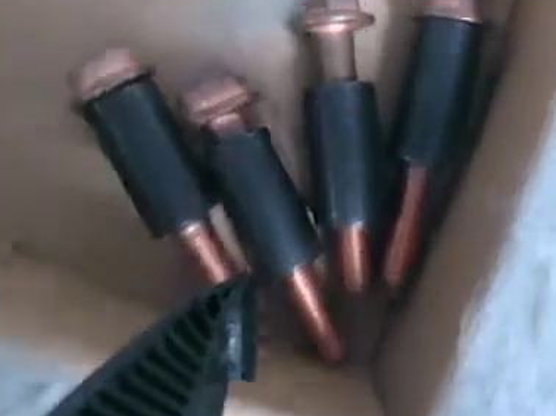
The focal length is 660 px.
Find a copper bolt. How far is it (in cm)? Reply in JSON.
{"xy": [331, 16], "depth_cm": 16.9}
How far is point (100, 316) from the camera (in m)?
0.154
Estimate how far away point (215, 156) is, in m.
0.164
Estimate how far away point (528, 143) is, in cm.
14.1
